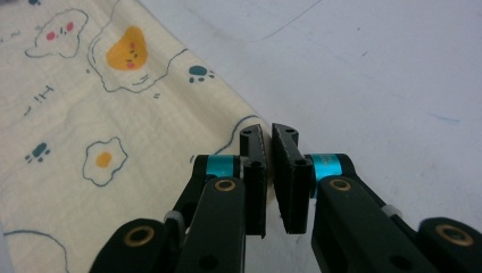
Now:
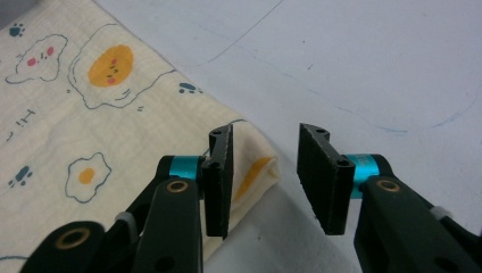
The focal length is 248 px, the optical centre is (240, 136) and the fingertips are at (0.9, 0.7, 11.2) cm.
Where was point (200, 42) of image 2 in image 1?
[253, 20]
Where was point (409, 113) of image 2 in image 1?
[461, 104]
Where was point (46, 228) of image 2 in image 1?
[61, 206]
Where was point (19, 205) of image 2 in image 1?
[36, 181]
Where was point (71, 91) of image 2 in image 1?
[90, 71]
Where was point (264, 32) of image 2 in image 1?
[318, 16]
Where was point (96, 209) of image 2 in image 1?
[112, 194]
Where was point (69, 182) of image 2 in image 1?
[87, 164]
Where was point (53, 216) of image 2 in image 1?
[70, 196]
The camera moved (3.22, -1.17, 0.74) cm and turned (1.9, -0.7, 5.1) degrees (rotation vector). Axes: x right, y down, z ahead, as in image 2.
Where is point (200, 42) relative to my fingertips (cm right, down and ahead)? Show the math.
In image 1: (253, 20)
Lens distortion: small
Without the rotation = (253, 20) rotated by (-1.9, 0.7, -5.1) degrees = (246, 29)
Disparity in x = 246 − 200 = 46 px
Pixels from centre = 246 − 240 = 6 px
Depth = (focal length × move right − pixels from centre × move ahead) / disparity = (248 × 3.22 − 6 × 0.74) / 46 = (798.56 − 4.44) / 46 = 794.12 / 46 = 17.3 cm
Right of the camera = (x − centre x) × depth / focal length = (200 − 240) × 17.3 / 248 = -2.8 cm
Down from the camera = (y − centre y) × depth / focal length = (42 − 136) × 17.3 / 248 = -6.6 cm
Offset = (right, down, depth) − fingertips = (-2.8, -6.6, 17.3) − (0.9, 0.7, 11.2) = (-3.7, -7.3, 6.1) cm
Would the fingertips close on that exact spot? no
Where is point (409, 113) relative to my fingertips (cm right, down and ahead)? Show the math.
In image 1: (461, 104)
Lens distortion: small
Without the rotation = (461, 104) rotated by (-1.9, 0.7, -5.1) degrees = (462, 92)
Disparity in x = 462 − 409 = 53 px
Pixels from centre = 462 − 240 = 222 px
Depth = (focal length × move right − pixels from centre × move ahead) / disparity = (248 × 3.22 − 222 × 0.74) / 53 = (798.56 − 164.28) / 53 = 634.28 / 53 = 12.0 cm
Right of the camera = (x − centre x) × depth / focal length = (409 − 240) × 12.0 / 248 = 8.2 cm
Down from the camera = (y − centre y) × depth / focal length = (113 − 136) × 12.0 / 248 = -1.1 cm
Offset = (right, down, depth) − fingertips = (8.2, -1.1, 12.0) − (0.9, 0.7, 11.2) = (7.3, -1.8, 0.8) cm
Would the fingertips close on that exact spot? no
